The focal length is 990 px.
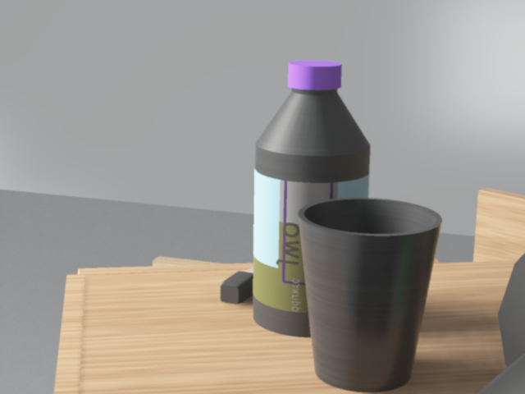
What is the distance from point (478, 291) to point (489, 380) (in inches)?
5.44

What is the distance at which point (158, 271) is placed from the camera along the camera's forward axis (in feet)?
2.209

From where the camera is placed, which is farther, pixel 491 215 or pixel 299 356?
pixel 491 215

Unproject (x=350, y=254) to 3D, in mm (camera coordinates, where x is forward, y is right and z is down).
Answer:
(469, 42, 27)

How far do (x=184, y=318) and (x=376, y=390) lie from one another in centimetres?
14.3

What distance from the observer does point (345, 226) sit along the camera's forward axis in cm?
53.1

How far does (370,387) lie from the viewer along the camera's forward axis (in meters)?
0.494

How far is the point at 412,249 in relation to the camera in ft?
1.545

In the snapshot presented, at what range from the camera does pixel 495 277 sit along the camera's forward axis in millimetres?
673

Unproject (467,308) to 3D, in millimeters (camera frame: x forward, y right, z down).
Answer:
(614, 127, 69)

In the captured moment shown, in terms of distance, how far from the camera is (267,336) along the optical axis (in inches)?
22.23

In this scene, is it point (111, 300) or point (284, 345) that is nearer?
point (284, 345)

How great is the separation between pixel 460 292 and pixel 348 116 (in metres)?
0.159

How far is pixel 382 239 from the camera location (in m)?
0.464

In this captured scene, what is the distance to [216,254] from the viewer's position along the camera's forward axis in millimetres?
4857

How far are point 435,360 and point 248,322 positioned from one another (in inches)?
4.51
